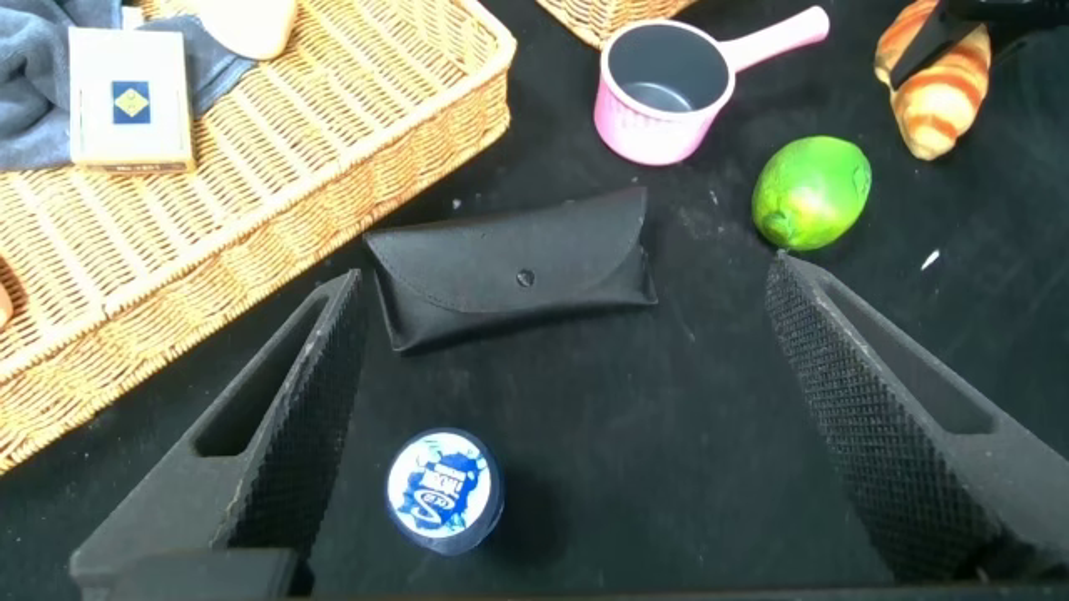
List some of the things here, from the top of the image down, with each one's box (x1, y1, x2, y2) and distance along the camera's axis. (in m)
1. wicker basket: [0, 0, 514, 472]; 0.384 m
2. croissant: [875, 0, 992, 160]; 0.379 m
3. pink saucepan: [595, 7, 830, 165]; 0.400 m
4. green mango: [753, 137, 872, 250]; 0.316 m
5. black leather glasses case: [366, 187, 656, 351]; 0.308 m
6. blue and white jar: [386, 429, 504, 556]; 0.215 m

